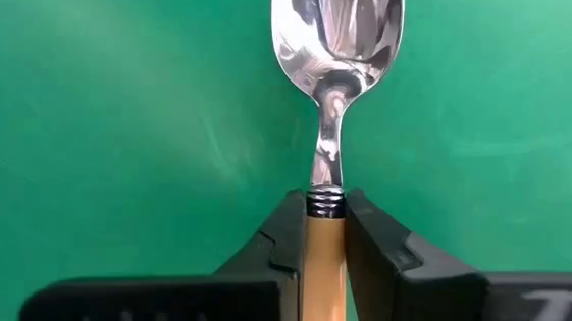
[INFO] spoon (x, y): column 334, row 32
